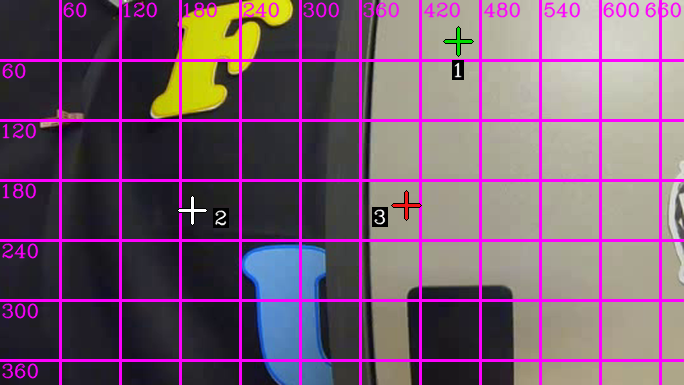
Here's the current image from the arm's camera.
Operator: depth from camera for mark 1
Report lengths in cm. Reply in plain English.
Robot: It's about 15.2 cm away.
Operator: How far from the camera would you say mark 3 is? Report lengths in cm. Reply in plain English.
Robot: That's 14.3 cm.
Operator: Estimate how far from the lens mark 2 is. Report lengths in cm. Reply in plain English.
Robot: Approximately 68.2 cm.
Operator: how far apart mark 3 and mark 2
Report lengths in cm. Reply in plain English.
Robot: 61.1 cm or so.
